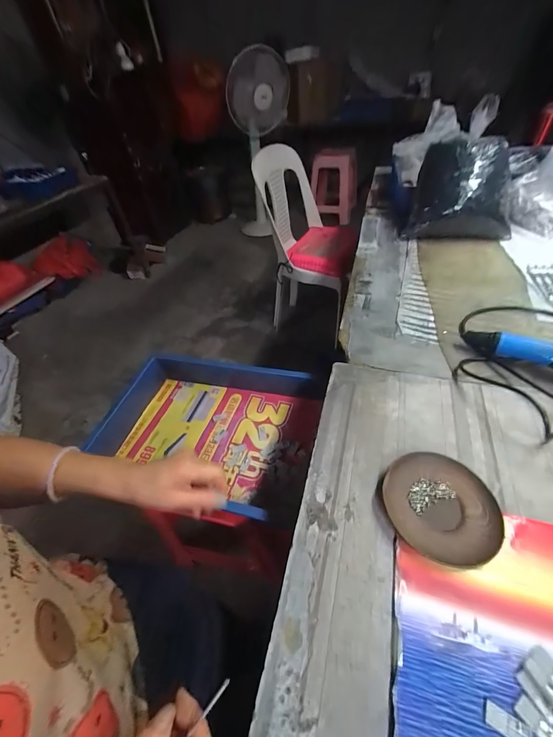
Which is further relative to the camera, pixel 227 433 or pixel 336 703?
pixel 227 433

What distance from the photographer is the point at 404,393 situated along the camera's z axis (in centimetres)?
44.0

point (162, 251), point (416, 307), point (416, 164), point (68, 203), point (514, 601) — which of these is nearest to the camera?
point (514, 601)

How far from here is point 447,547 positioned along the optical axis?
0.30 m

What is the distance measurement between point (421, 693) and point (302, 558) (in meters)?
0.13

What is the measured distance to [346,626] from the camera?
10.45 inches

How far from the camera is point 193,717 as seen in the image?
21.3cm

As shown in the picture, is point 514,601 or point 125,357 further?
point 125,357

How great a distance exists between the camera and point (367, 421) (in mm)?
409

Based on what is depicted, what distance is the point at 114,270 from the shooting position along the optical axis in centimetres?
226.2

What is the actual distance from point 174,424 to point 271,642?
1.454ft

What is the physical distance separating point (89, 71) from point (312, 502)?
2774 millimetres

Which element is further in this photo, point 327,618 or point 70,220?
point 70,220

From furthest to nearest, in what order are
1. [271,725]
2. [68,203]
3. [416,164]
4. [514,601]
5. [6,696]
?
[68,203] → [416,164] → [514,601] → [271,725] → [6,696]

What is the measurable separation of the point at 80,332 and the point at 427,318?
73.82 inches

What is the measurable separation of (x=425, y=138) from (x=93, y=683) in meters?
1.47

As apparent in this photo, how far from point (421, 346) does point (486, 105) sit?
2.175 ft

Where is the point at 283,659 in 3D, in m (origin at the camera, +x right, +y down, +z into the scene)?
(0.006, 0.250, 0.253)

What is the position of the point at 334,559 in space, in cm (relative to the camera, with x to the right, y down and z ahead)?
(6.0, 19.6, 30.1)

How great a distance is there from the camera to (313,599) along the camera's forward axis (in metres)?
0.28

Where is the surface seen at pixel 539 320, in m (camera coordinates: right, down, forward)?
(0.478, -0.088, 0.534)

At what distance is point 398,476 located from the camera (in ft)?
1.13

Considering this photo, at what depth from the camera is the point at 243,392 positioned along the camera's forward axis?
67.8 centimetres
